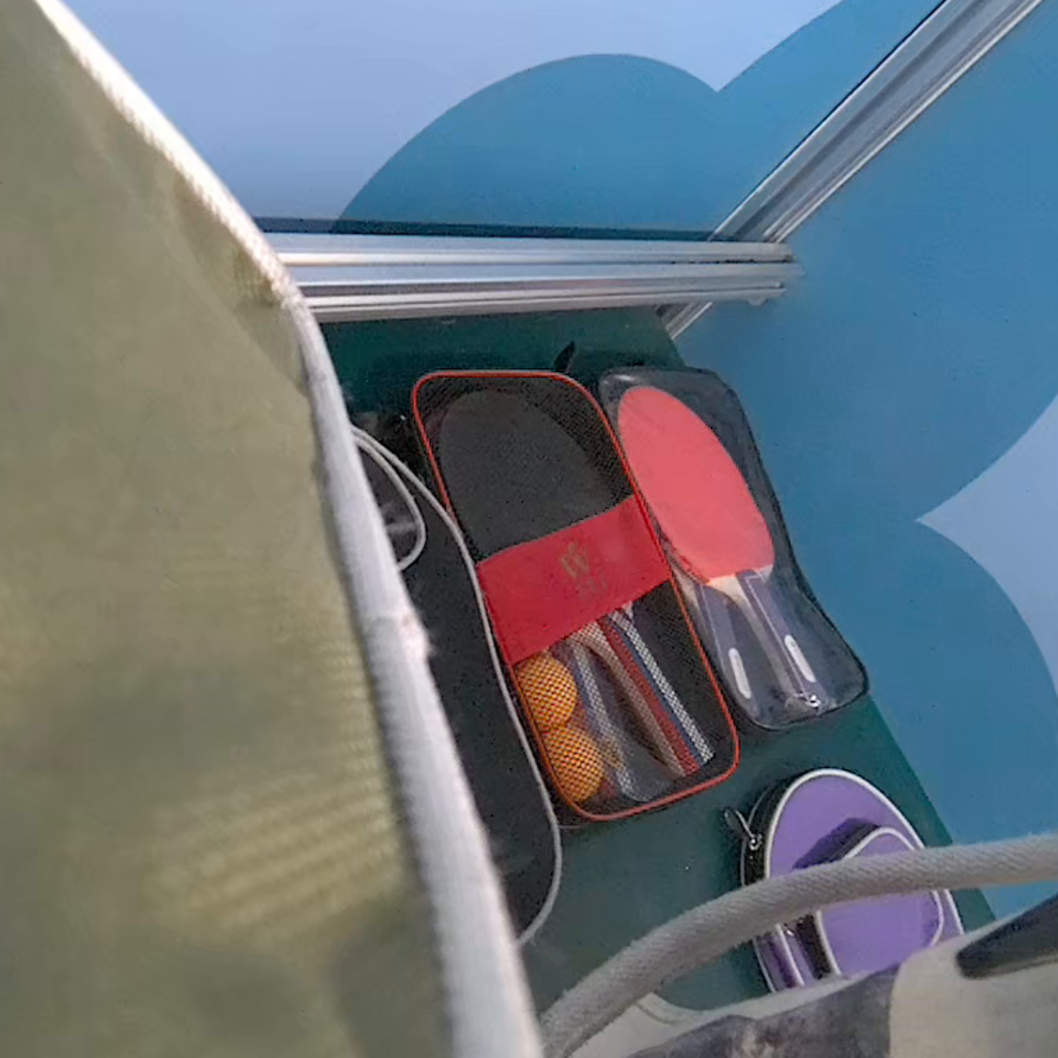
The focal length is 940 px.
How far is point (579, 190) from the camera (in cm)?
62.5
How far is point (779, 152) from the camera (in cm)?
70.7
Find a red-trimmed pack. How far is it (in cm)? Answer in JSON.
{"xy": [625, 711], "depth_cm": 54.0}
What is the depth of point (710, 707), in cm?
57.2
